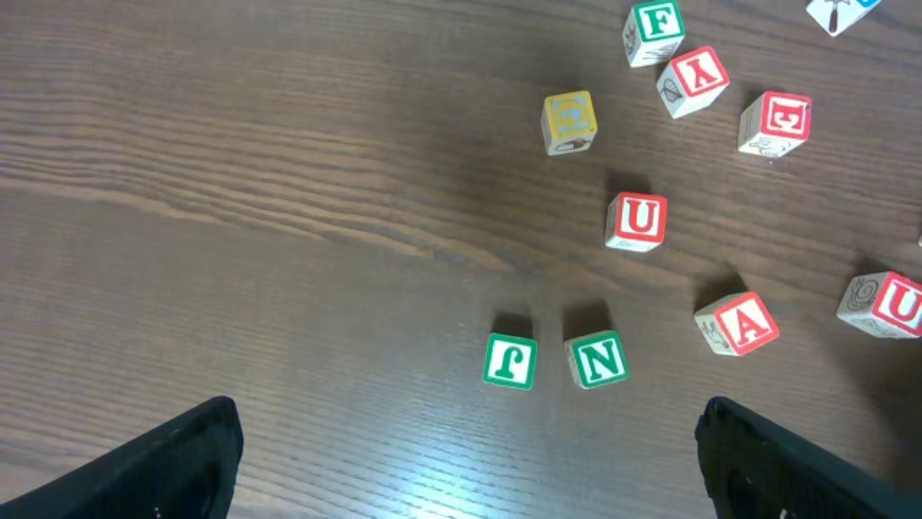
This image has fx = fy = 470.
Is a small leftward camera yaw a good way to centre the block at (882, 300)?
no
If a divider were set up midway between the block at (882, 300) and the yellow-faced cube at (568, 116), which compartment would the yellow-faced cube at (568, 116) end up in, from the camera's view: right or left?
left
If a horizontal line sweeps down the photo from its top edge, which would it touch first, the block at (882, 300) or the yellow-faced cube at (568, 116)?
the yellow-faced cube
Measuring distance in pixels from the image's bottom edge, which of the block at (882, 300) or the yellow-faced cube at (568, 116) is farther?
the yellow-faced cube
